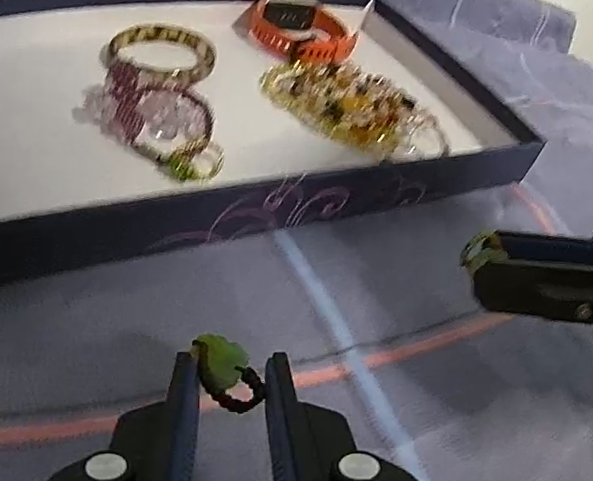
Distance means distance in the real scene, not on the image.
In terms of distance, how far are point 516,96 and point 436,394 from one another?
299mm

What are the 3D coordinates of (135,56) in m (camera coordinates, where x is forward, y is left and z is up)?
(0.270, 0.090, 0.107)

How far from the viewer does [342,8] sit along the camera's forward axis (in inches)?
14.33

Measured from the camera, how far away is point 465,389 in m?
0.18

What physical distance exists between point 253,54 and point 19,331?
225 mm

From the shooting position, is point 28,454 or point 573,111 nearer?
point 28,454

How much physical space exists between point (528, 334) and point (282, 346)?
116 millimetres

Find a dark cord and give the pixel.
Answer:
(222, 364)

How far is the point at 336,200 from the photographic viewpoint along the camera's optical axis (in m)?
0.21

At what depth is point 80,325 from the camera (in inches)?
6.14

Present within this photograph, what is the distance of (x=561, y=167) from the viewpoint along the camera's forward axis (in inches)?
12.90

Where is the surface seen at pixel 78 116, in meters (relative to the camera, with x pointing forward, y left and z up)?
(0.223, 0.103, 0.060)

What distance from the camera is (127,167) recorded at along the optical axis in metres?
0.21

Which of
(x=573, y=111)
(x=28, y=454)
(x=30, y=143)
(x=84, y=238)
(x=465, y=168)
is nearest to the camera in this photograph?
(x=28, y=454)

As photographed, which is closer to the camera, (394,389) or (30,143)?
(394,389)

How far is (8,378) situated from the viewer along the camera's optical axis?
135mm

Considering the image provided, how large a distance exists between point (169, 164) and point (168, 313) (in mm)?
75

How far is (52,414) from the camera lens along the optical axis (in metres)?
0.13
